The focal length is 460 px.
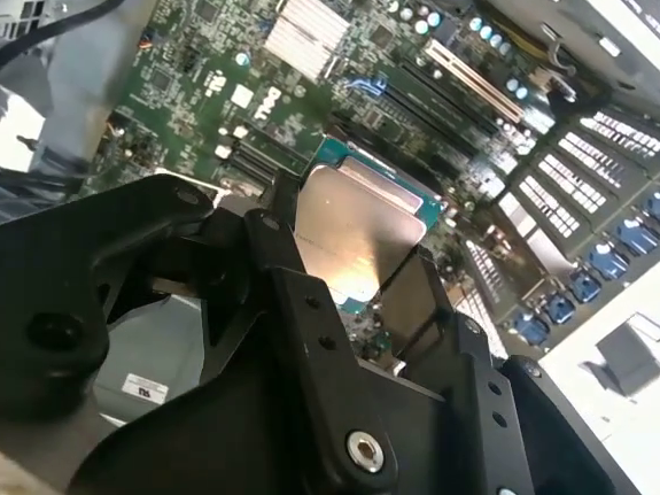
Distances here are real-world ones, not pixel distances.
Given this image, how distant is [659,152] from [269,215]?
24.5 centimetres

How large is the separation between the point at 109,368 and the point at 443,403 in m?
0.30

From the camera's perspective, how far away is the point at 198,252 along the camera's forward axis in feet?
0.33

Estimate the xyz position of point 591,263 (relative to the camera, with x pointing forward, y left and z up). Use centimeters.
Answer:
(26.6, -15.6, -1.0)

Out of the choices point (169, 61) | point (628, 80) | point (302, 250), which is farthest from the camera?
point (169, 61)

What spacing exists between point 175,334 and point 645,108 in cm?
36.8

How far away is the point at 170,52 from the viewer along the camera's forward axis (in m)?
0.31

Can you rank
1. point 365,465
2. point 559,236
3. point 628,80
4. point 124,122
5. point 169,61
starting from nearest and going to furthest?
point 365,465
point 628,80
point 559,236
point 169,61
point 124,122

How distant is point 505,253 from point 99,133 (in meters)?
0.32

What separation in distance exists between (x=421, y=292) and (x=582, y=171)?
0.733 feet

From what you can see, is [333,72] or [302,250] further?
[333,72]

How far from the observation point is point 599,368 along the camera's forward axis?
1.607 feet

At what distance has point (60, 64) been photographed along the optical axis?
1.089ft

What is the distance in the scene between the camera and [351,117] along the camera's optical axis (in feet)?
1.10

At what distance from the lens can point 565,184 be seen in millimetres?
305

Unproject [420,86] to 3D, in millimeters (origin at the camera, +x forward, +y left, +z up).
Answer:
(322, -65, 114)

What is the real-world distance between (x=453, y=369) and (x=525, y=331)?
21.4cm

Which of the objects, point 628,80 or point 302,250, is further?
point 628,80

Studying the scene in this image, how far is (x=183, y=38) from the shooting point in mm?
310

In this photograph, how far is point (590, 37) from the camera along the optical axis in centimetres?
20.9

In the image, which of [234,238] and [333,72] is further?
[333,72]

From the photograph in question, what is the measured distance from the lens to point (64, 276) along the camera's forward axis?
71mm

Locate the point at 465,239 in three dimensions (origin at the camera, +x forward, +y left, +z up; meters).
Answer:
(0.378, -0.113, 0.007)
